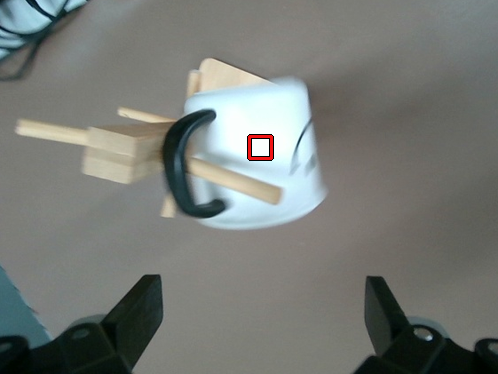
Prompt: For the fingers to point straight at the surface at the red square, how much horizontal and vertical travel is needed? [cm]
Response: left by 0.6cm, up by 6.8cm

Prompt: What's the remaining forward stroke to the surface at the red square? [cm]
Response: 6.2cm

